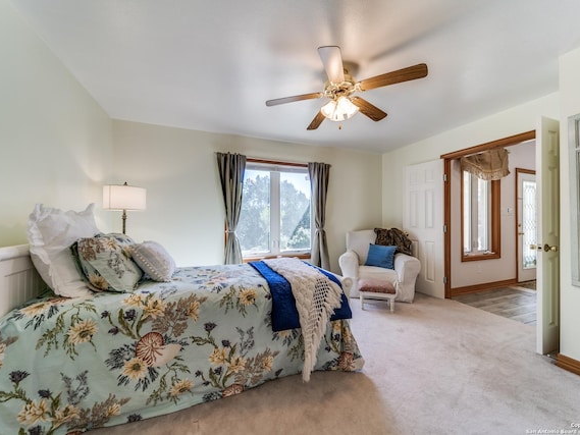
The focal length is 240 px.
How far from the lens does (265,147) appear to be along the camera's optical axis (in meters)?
3.72

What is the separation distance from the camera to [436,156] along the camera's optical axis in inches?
145

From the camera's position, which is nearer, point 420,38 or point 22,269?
point 22,269

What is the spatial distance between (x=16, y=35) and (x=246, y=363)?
8.34ft

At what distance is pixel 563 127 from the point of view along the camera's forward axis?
196cm

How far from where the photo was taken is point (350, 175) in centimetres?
435

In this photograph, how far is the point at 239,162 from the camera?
3444 millimetres

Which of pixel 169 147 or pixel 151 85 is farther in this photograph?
pixel 169 147

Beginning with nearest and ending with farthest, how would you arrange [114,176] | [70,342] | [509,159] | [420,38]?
1. [70,342]
2. [420,38]
3. [114,176]
4. [509,159]

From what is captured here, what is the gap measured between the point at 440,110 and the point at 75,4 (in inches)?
131

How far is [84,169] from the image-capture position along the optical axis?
7.57 feet

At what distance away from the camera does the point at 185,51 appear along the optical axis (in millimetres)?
1806

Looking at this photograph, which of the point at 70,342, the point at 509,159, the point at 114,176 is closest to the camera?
the point at 70,342

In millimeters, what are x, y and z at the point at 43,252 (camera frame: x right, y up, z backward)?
(-1415, -198, -1357)

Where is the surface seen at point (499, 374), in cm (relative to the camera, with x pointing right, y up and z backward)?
(157, -118, -183)

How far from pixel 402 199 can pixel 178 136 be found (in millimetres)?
3674

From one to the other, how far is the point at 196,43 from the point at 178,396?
238cm

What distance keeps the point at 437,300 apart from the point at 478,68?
9.55 feet

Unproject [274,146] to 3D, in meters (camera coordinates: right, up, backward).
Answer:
(-0.25, 1.13, -3.79)

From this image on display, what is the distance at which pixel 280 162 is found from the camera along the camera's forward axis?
3805 millimetres

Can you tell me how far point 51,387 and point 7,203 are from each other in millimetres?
1105

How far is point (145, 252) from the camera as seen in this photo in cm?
170

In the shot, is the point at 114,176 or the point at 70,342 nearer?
the point at 70,342
